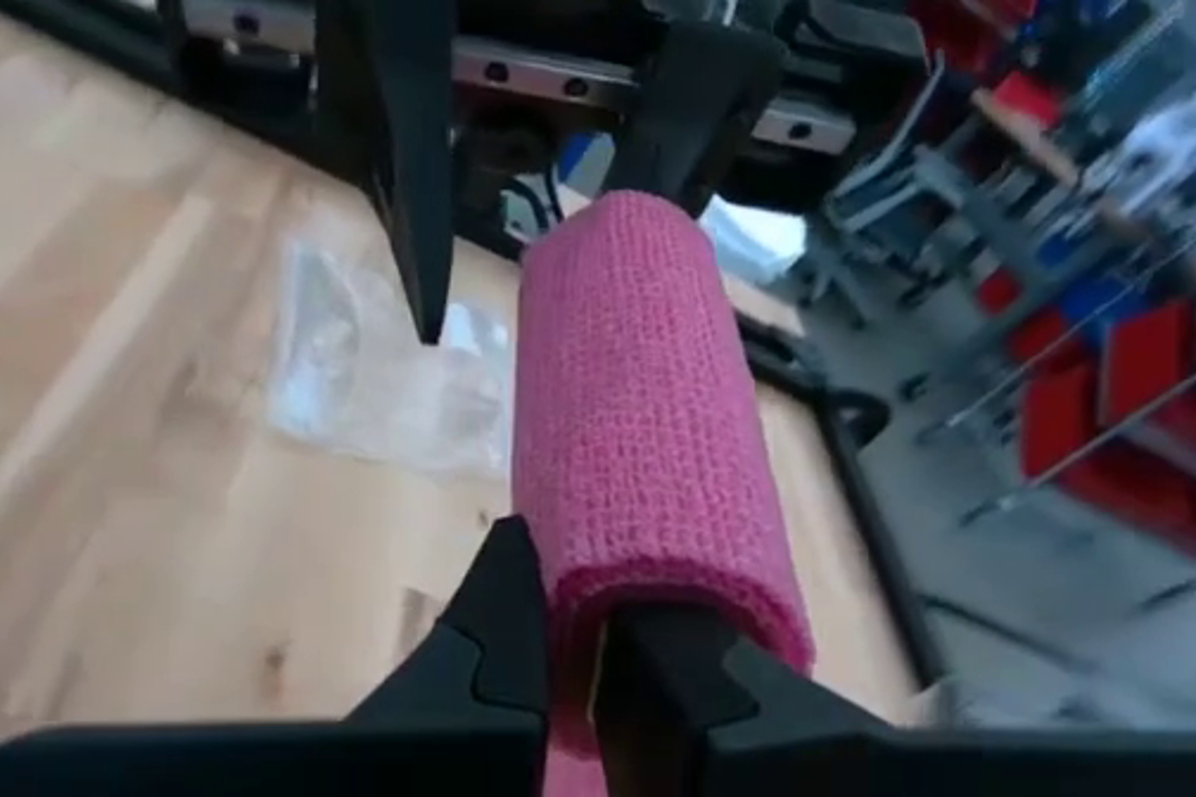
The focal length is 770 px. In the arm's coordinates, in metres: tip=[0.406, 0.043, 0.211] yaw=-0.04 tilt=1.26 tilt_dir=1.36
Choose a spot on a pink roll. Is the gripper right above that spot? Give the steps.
Pink roll: at (644, 494)
Spot straight below the gripper: (566, 558)
Error right in the image ≈ -0.002 m
Error up in the image ≈ -0.006 m (as if seen from straight overhead; perspective puts the point's pixel above the landing spot)
Image right, in the arm's axes = (cos(yaw), sin(yaw)) = (cos(-0.04), sin(-0.04)) = (0.999, -0.040)
Image up, in the arm's axes = (-sin(yaw), cos(yaw)) = (0.040, 0.999)
Move = error right * image right + error up * image up = -0.002 * (0.999, -0.040) + (-0.006) * (0.040, 0.999) = (-0.002, -0.006) m
Target = tip + move = (0.406, 0.043) + (-0.002, -0.006) = (0.404, 0.037) m
Distance to move = sqrt((-0.002)^2 + (-0.006)^2) = 0.006 m
Lined up (within 0.02 m)? 0.006 < 0.02, so yes
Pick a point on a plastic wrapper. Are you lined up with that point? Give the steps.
Plastic wrapper: at (385, 399)
Spot straight below the gripper: (566, 558)
Error right in the image ≈ 0.019 m (as if seen from straight overhead; perspective puts the point's pixel left of the landing spot)
Error up in the image ≈ 0.267 m
Image right, in the arm's axes = (cos(yaw), sin(yaw)) = (cos(-0.04), sin(-0.04)) = (0.999, -0.040)
Image up, in the arm's axes = (-sin(yaw), cos(yaw)) = (0.040, 0.999)
Move = error right * image right + error up * image up = 0.019 * (0.999, -0.040) + 0.267 * (0.040, 0.999) = (0.030, 0.266) m
Target = tip + move = (0.406, 0.043) + (0.030, 0.266) = (0.436, 0.309) m
Distance to move = sqrt(0.030^2 + 0.266^2) = 0.268 m
Lined up (within 0.02 m)? 0.268 >= 0.02, so no
